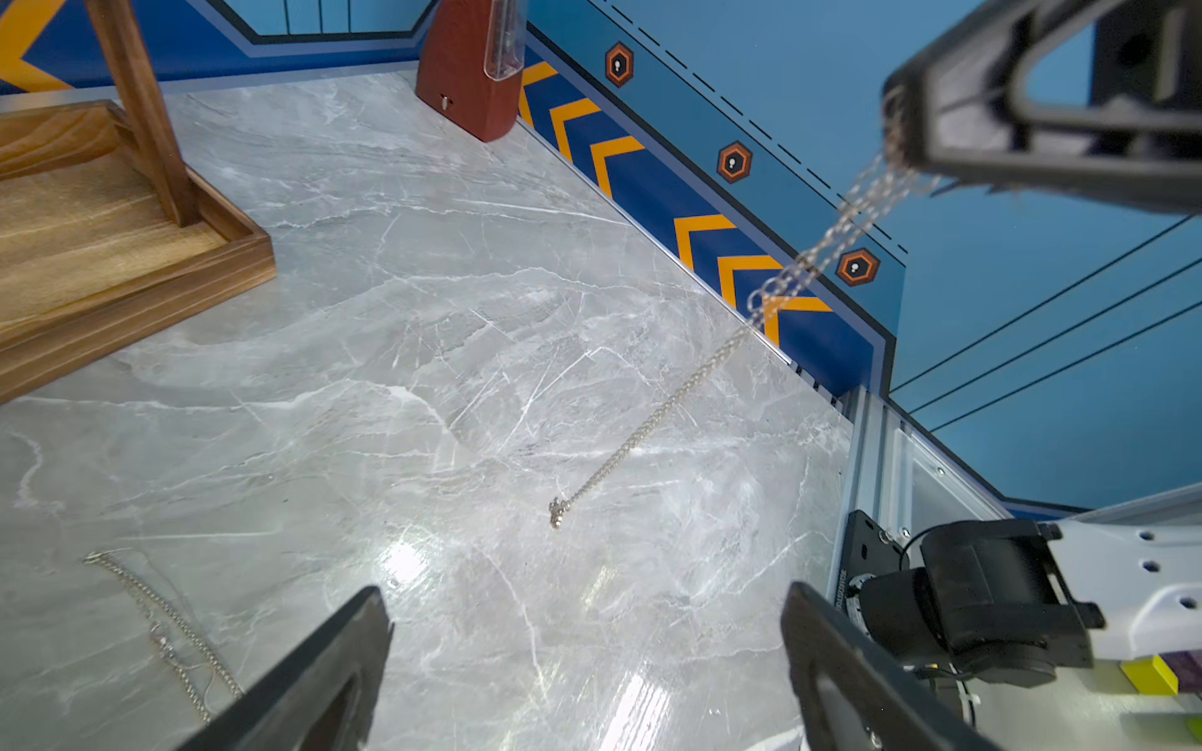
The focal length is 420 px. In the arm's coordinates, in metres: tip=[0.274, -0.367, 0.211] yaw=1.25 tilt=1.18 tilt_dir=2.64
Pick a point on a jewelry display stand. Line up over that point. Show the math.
Jewelry display stand: pixel (127, 246)
Where the gripper would land: (446, 677)
Gap right in the picture ≈ -0.255 m
Gap up in the picture ≈ 0.217 m
Picture right, in the arm's axes = (cos(yaw), sin(yaw)) = (cos(1.25), sin(1.25)) = (0.315, 0.949)
Picture up, in the arm's axes = (-sin(yaw), cos(yaw)) = (-0.949, 0.315)
Move = gap right × picture right + gap up × picture up = -0.255 × (0.315, 0.949) + 0.217 × (-0.949, 0.315) = (-0.286, -0.174) m
New position = tip + move = (0.274, -0.367) + (-0.286, -0.174) = (-0.012, -0.541) m
Distance to move = √((-0.286)² + (-0.174)²) = 0.335 m
Lined up before moving (within 0.02 m)? 0.335 ≥ 0.02, so no
